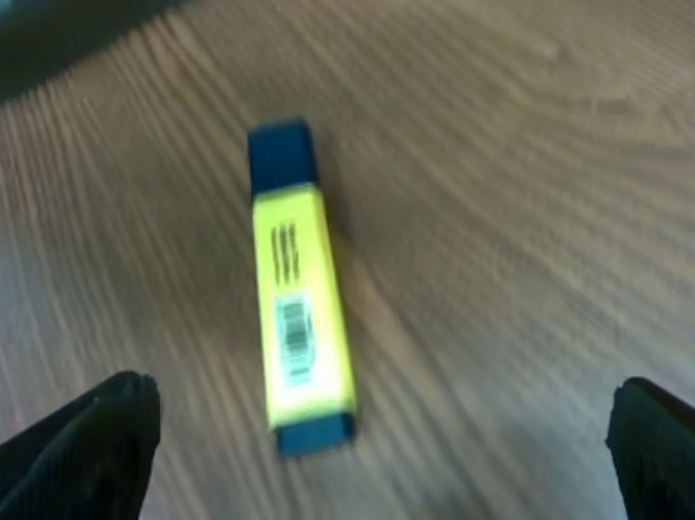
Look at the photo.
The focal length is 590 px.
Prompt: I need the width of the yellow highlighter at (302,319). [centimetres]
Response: 2.4

